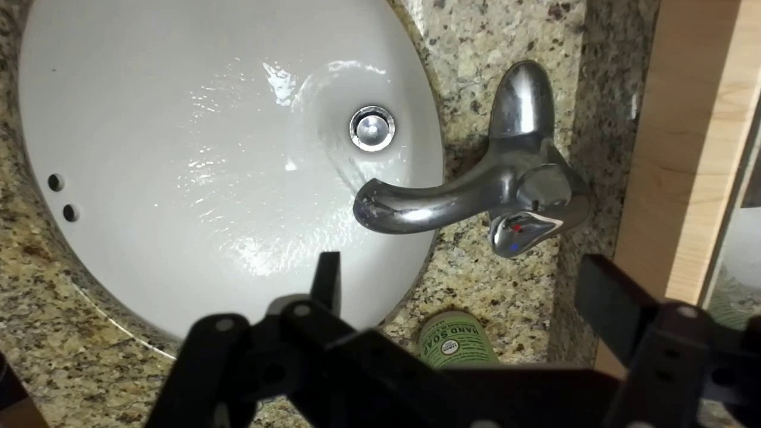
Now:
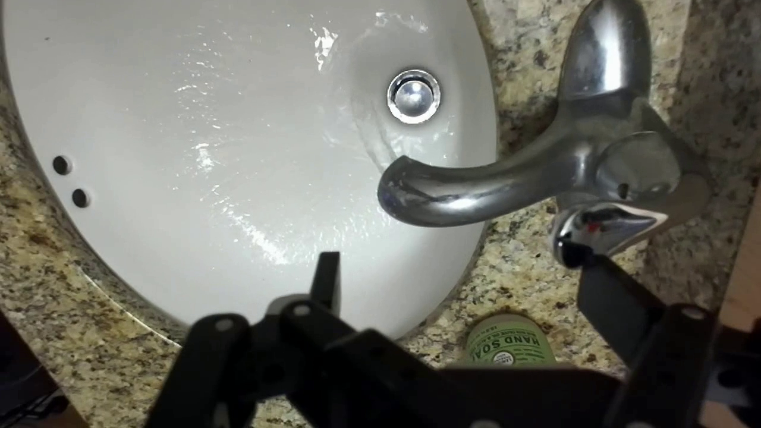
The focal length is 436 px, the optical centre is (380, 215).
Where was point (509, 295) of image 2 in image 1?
[453, 294]
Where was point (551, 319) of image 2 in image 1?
[487, 314]
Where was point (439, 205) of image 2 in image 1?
[402, 217]
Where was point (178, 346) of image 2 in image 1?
[158, 350]
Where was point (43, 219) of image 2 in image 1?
[38, 232]
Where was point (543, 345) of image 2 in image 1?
[481, 335]
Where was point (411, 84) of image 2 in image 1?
[370, 118]
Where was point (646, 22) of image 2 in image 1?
[549, 83]
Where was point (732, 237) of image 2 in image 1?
[611, 241]
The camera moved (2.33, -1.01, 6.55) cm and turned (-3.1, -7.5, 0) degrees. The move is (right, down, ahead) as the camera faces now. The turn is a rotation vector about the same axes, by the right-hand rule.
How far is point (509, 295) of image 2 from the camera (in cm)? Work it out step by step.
Match in image 1: (453, 294)
Lens distortion: small
Without the rotation = (453, 294) rotated by (3.1, 7.5, 0) degrees = (512, 272)
Shift in y = 272 - 295 = -23 px
Pixels from centre = 272 - 215 = 57 px
Depth = (focal length * move down - pixels from centre * move ahead) / shift = (436 * (-1.01) - 57 * 6.55) / (-23) = (-440.36 - 373.35) / (-23) = -813.71 / (-23) = 35.4 cm
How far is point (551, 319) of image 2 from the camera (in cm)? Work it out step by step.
Match in image 1: (487, 314)
Lens distortion: small
Without the rotation = (487, 314) rotated by (3.1, 7.5, 0) degrees = (548, 293)
Shift in y = 293 - 319 = -26 px
Pixels from centre = 293 - 215 = 78 px
Depth = (focal length * move down - pixels from centre * move ahead) / shift = (436 * (-1.01) - 78 * 6.55) / (-26) = (-440.36 - 510.9) / (-26) = -951.26 / (-26) = 36.6 cm
